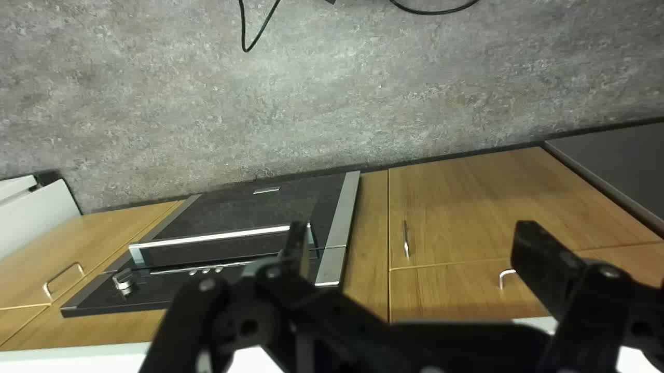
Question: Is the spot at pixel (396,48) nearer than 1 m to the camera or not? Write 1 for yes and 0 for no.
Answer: 0

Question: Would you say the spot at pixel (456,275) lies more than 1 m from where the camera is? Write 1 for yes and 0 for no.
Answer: 0

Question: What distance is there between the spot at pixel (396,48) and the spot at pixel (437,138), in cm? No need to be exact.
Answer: Around 32 cm.

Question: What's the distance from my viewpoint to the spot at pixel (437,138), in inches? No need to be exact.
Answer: Around 51 in.

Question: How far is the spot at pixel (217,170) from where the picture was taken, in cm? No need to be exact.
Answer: Around 145 cm.

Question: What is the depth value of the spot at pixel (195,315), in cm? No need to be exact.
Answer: Around 10 cm.

